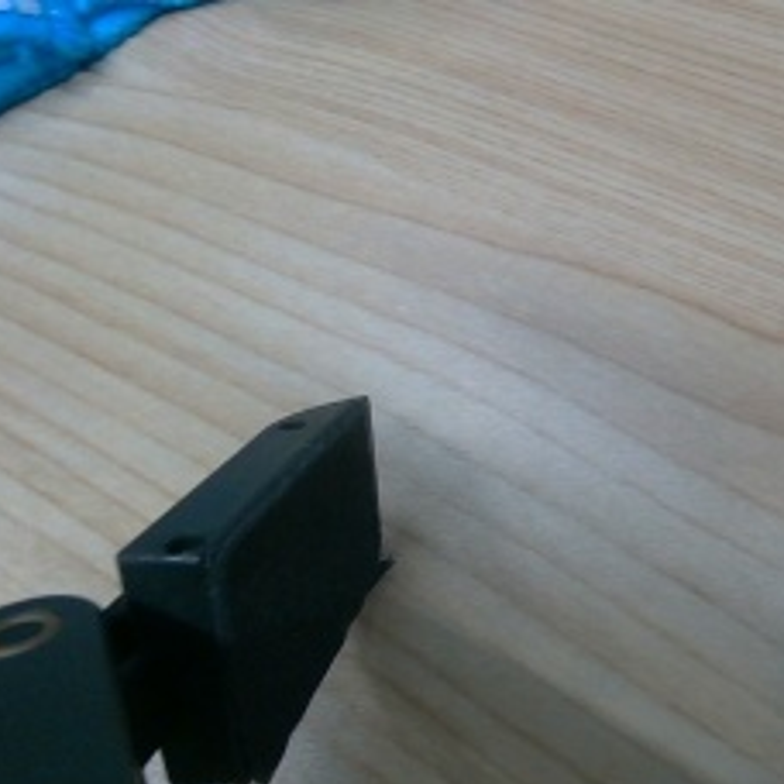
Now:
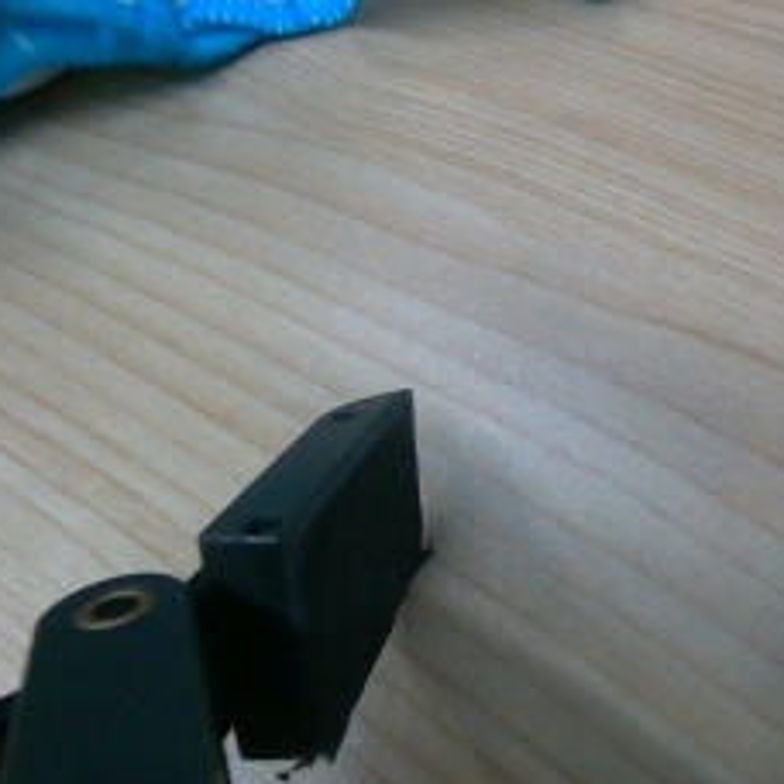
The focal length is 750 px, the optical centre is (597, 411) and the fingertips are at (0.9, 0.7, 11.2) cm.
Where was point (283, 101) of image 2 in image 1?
[177, 61]
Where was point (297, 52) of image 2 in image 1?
[192, 14]
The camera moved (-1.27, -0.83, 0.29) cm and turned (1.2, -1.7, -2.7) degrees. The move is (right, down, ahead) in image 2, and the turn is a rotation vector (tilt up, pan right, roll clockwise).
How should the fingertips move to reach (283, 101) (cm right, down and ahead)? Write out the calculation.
Match in image 1: (177, 61)
Lens distortion: small
Corrected for the turn = (177, 61) rotated by (-1.2, 1.7, 2.7) degrees = (226, 67)
Shift in x = 226 - 283 = -57 px
Pixels from centre = 226 - 597 = -371 px
Depth = (focal length * move right - pixels from centre * move ahead) / shift = (750 * (-1.27) - (-371) * 0.29) / (-57) = (-952.5 - (-107.59)) / (-57) = -844.91 / (-57) = 14.8 cm
Right of the camera = (x - centre x) * depth / focal length = (283 - 597) * 14.8 / 750 = -6.2 cm
Down from the camera = (y - centre y) * depth / focal length = (101 - 411) * 14.8 / 750 = -6.1 cm
Offset = (right, down, depth) - fingertips = (-6.2, -6.1, 14.8) - (0.9, 0.7, 11.2) = (-7.1, -6.8, 3.6) cm
Would closing now pinch that exact spot? no
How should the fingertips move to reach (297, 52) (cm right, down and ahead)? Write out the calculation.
Match in image 1: (192, 14)
Lens distortion: small
Corrected for the turn = (192, 14) rotated by (-1.2, 1.7, 2.7) degrees = (243, 22)
Shift in x = 243 - 297 = -54 px
Pixels from centre = 243 - 597 = -354 px
Depth = (focal length * move right - pixels from centre * move ahead) / shift = (750 * (-1.27) - (-354) * 0.29) / (-54) = (-952.5 - (-102.66)) / (-54) = -849.84 / (-54) = 15.7 cm
Right of the camera = (x - centre x) * depth / focal length = (297 - 597) * 15.7 / 750 = -6.3 cm
Down from the camera = (y - centre y) * depth / focal length = (52 - 411) * 15.7 / 750 = -7.5 cm
Offset = (right, down, depth) - fingertips = (-6.3, -7.5, 15.7) - (0.9, 0.7, 11.2) = (-7.2, -8.2, 4.5) cm
Would closing now pinch that exact spot? no
